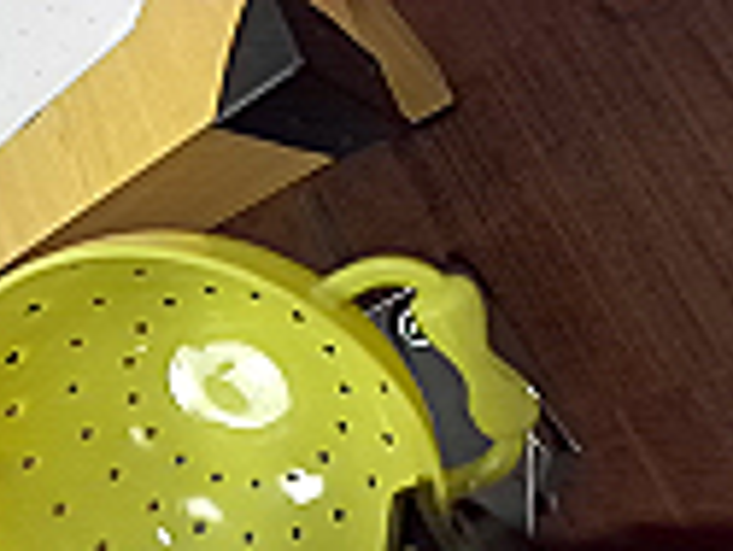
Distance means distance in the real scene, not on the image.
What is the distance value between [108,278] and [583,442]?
38.32 inches

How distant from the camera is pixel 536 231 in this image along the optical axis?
946 mm

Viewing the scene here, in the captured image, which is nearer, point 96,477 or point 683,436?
point 96,477

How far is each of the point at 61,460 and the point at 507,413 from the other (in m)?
0.141

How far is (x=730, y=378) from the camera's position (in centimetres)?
87.3

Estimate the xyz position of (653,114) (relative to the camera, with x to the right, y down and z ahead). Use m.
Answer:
(0.458, -0.258, 0.862)

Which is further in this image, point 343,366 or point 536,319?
point 536,319

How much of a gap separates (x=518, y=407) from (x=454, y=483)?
0.031m

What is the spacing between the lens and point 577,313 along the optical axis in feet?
3.083

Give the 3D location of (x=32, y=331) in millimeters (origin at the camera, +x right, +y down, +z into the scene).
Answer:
(-102, 17, 159)

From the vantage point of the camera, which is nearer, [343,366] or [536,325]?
[343,366]

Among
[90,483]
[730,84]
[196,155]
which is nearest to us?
[90,483]

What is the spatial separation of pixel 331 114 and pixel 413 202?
0.794 meters

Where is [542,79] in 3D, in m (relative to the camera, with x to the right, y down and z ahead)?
(0.298, -0.335, 0.911)

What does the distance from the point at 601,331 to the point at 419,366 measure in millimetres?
376

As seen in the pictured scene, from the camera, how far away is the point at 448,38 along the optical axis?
0.955 metres

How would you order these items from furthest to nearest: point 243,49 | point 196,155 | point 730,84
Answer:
1. point 730,84
2. point 196,155
3. point 243,49

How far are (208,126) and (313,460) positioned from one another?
136 millimetres

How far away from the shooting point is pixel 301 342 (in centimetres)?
17.7

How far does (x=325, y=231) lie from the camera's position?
1.098 metres

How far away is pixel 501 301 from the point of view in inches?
38.72

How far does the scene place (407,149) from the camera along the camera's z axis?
3.366 feet

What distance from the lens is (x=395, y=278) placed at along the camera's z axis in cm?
15.5
